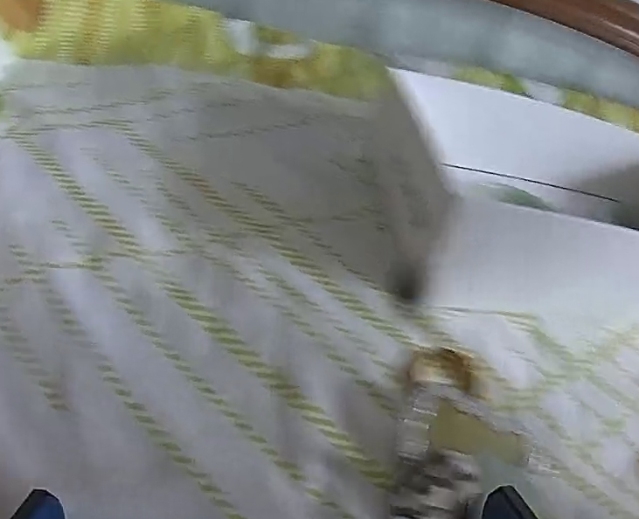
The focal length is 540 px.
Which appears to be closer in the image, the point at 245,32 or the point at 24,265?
the point at 24,265

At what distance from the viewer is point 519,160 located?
0.254 metres

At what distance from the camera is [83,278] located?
6.29 inches

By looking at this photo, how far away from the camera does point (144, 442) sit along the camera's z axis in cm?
12.5

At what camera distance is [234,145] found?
234 mm

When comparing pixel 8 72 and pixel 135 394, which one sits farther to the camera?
pixel 8 72

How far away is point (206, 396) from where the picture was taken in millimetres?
139

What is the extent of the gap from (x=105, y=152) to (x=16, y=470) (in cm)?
14.3

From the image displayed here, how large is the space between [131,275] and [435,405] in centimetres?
10.2

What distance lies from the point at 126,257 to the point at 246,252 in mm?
41

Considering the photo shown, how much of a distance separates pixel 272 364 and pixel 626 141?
222 mm

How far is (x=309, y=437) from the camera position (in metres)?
0.137

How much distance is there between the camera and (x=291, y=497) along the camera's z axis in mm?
123

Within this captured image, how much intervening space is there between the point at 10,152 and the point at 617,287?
251mm

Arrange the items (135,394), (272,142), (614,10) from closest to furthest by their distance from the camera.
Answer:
(135,394) < (272,142) < (614,10)

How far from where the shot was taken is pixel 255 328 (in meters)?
0.160

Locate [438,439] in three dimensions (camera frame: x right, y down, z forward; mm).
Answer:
(33, 48, 137)

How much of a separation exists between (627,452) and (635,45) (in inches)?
12.78

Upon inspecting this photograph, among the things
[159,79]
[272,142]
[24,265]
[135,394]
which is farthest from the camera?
[159,79]

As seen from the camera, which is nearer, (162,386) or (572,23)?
(162,386)

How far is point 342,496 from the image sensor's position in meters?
0.126

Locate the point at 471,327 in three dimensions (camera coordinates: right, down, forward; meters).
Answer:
(0.052, 0.022, 0.178)

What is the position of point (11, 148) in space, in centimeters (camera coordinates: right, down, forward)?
(-13.1, -5.3, 20.2)
